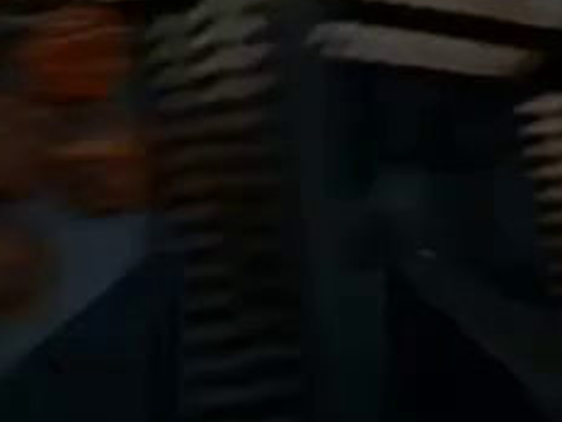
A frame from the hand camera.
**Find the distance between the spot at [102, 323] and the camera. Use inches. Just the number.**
3.2

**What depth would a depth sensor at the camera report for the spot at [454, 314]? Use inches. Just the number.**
3.4

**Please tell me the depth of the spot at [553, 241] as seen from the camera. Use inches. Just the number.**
9.4

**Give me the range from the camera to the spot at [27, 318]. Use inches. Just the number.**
6.9

